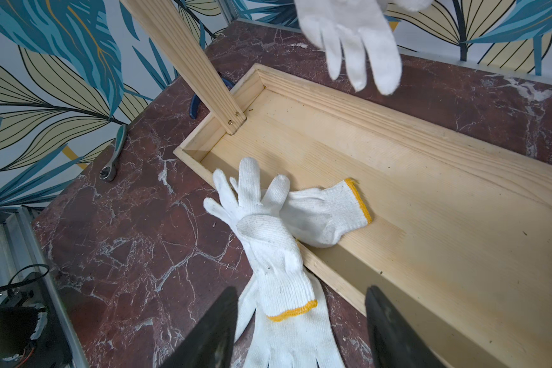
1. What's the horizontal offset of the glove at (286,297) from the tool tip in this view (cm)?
Left 1.8 cm
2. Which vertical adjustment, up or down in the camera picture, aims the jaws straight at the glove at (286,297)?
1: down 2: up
1
